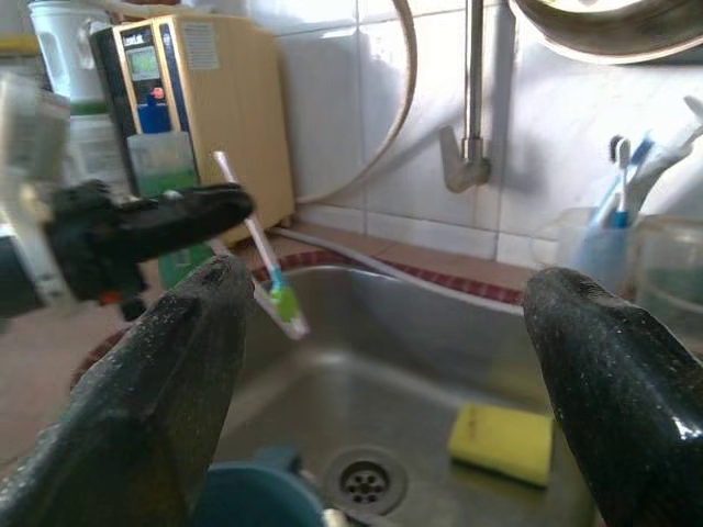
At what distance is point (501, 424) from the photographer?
0.462 meters

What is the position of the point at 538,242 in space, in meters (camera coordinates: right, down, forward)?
(0.210, -0.015, 0.499)

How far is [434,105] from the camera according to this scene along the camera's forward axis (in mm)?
520

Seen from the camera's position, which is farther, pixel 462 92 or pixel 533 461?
pixel 462 92

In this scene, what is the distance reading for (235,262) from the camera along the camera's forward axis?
0.317 feet

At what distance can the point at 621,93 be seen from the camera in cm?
41.0

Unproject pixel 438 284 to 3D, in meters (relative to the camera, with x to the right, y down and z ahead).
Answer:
(0.096, 0.033, 0.493)

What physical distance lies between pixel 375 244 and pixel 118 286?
1.351 feet

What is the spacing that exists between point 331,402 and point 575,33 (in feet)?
1.531

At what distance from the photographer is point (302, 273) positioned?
0.573 metres

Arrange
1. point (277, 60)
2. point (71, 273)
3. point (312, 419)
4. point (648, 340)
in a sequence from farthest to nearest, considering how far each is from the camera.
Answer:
point (277, 60), point (312, 419), point (71, 273), point (648, 340)

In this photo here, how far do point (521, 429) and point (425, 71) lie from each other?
407mm

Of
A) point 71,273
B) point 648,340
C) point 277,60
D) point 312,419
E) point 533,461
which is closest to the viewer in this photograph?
point 648,340

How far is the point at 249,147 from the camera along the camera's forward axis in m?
0.580

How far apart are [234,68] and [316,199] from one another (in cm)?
21.2

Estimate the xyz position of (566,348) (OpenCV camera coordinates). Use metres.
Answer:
(0.039, 0.017, 0.081)

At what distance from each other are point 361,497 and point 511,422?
0.565ft

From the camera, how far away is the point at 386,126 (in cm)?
56.7

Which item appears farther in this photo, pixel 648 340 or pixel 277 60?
pixel 277 60

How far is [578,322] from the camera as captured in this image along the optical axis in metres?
0.077

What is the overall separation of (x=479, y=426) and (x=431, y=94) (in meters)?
0.376

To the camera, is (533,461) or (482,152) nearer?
(533,461)

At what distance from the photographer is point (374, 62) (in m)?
0.549
